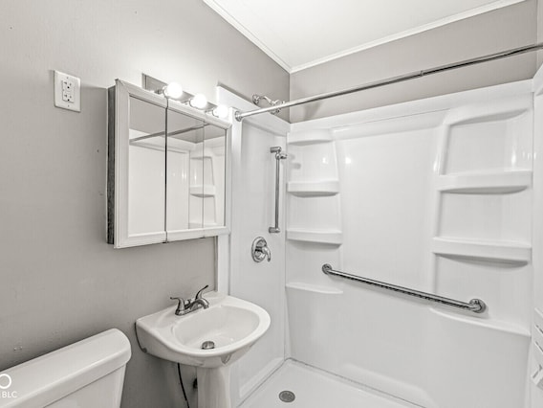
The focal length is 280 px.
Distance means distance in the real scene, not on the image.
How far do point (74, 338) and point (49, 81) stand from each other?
0.90 m

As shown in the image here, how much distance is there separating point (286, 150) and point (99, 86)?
1416mm

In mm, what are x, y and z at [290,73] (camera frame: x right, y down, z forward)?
(153, -1088, 2308)

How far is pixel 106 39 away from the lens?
1.07 meters

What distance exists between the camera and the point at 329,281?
6.88 feet

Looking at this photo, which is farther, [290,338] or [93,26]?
[290,338]

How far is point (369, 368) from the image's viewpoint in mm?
1925

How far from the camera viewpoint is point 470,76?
165cm

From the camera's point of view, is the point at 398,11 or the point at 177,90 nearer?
the point at 177,90

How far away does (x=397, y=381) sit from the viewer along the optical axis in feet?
6.00

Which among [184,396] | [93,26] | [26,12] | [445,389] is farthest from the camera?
[445,389]

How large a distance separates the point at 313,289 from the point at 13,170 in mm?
1874

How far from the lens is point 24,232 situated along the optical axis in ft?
2.85

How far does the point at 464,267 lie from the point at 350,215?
2.37 ft

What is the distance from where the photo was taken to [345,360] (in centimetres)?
201

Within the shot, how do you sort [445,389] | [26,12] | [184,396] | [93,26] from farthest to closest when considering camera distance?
[445,389], [184,396], [93,26], [26,12]

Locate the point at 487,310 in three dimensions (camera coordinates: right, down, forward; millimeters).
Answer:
(1203, 595, 1567)

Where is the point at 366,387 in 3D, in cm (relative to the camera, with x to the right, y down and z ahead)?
(66, 127, 192)

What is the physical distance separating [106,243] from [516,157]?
2.03 meters

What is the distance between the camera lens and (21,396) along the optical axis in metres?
0.70

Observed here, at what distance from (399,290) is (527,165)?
0.96 m

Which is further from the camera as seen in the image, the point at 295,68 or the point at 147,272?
the point at 295,68

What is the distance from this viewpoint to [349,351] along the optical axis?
200cm
